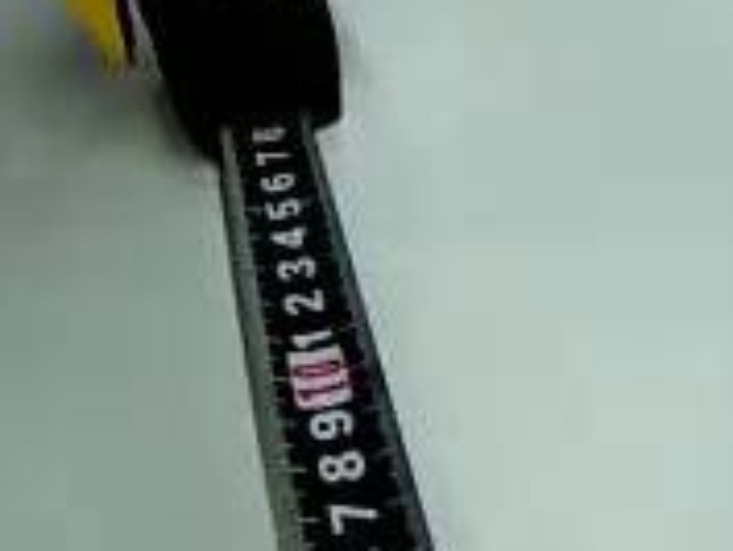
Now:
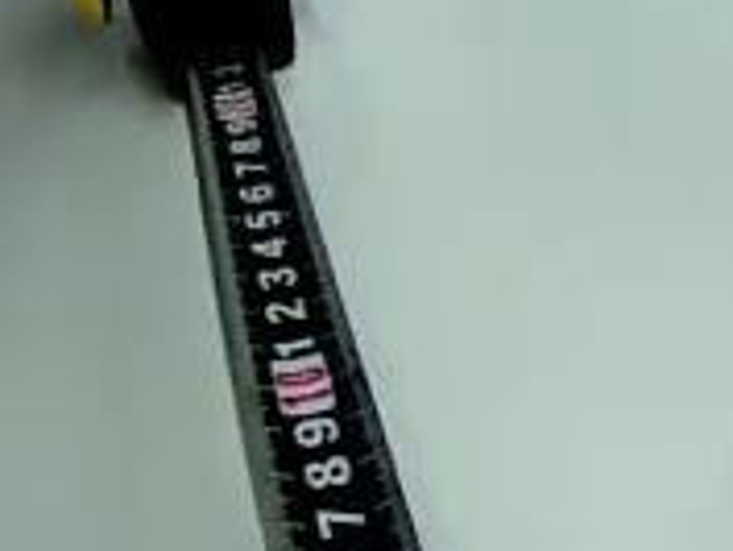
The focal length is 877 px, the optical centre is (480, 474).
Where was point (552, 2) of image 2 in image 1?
[608, 36]
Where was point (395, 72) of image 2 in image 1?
[441, 113]
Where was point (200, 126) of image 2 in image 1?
[230, 172]
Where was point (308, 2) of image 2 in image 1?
[353, 40]
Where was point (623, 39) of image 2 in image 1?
[685, 83]
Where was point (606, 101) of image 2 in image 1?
[670, 156]
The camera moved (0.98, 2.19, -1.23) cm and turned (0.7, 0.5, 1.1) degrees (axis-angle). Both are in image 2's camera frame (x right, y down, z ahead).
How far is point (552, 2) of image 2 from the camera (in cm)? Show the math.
In image 1: (608, 36)
Lens distortion: too large to triangulate
Estimated depth ≈ 23.9 cm
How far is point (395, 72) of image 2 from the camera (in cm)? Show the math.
In image 1: (441, 113)
Lens distortion: too large to triangulate
Estimated depth ≈ 22.6 cm
